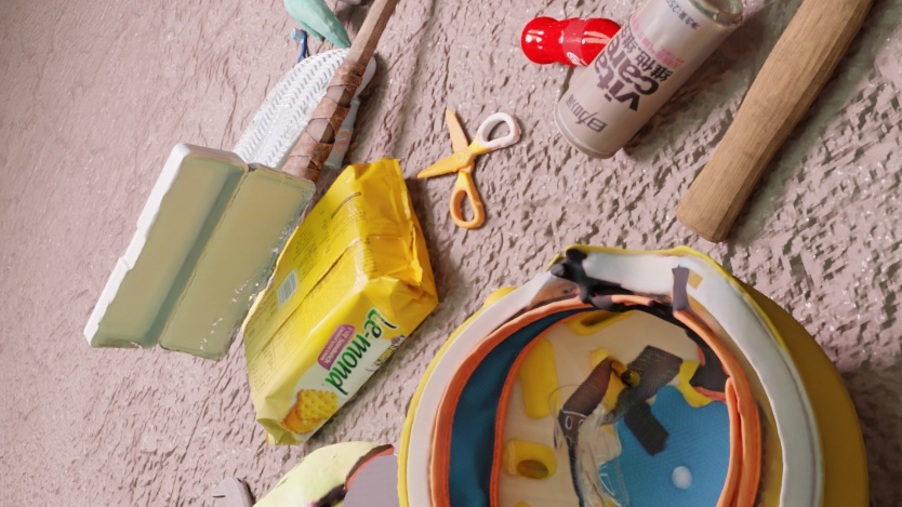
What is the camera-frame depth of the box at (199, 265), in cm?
84.9
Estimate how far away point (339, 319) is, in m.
0.83
